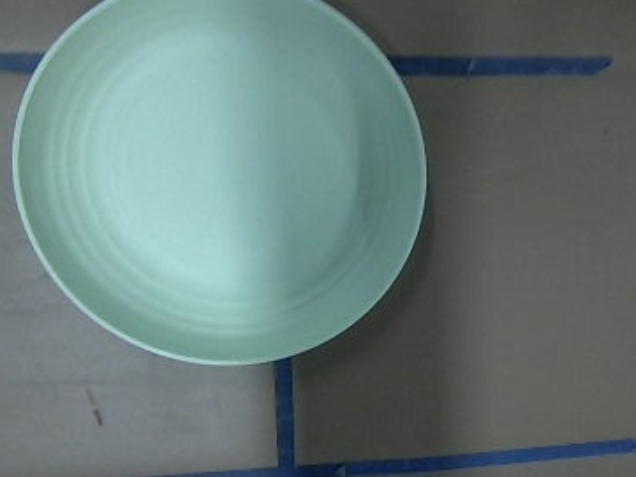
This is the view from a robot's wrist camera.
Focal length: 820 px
[INFO] depth at pixel <383, 30>: 43.0 cm
[INFO] pixel of the plate: <217, 164>
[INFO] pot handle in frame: nope
